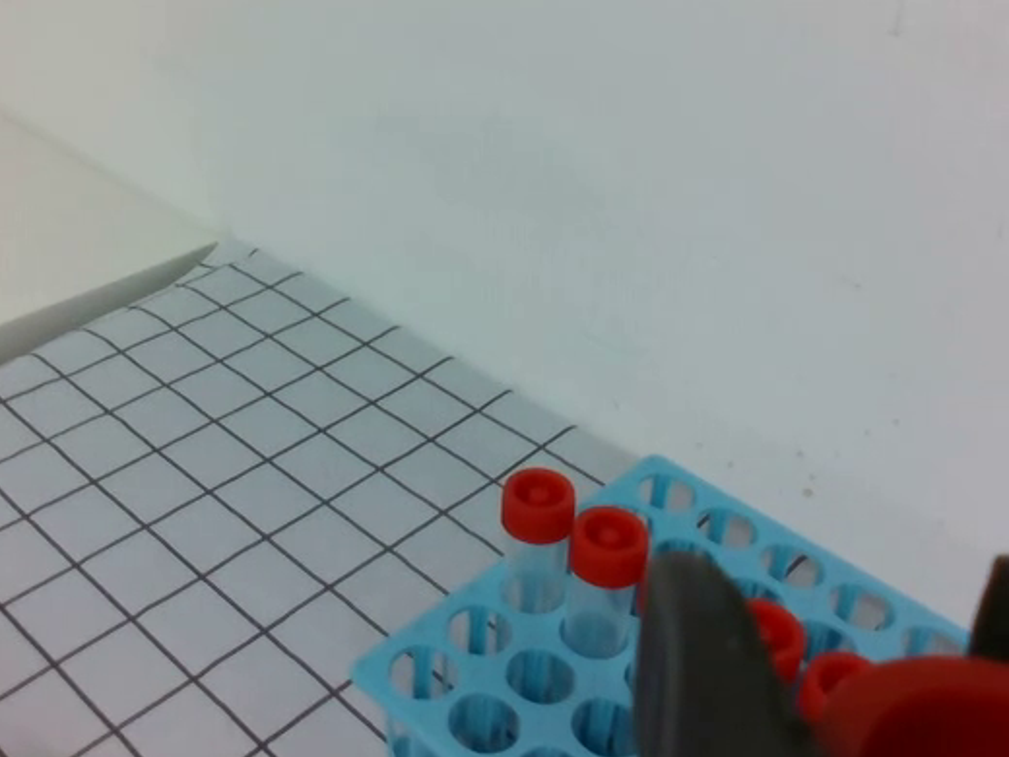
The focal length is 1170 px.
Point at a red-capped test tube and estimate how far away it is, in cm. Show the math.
Location: (536, 505)
Opposite edges: (528, 612), (542, 469)
Apparent size = √((542 − 528)² + (612 − 469)²) = 144 px
Physical size ≈ 5.4 cm
Depth = focal length × physical size / apparent size = 1170 × 5.4 / 144 = 43.9 cm
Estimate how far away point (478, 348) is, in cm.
64.9
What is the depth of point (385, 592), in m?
0.531
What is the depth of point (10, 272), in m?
0.758
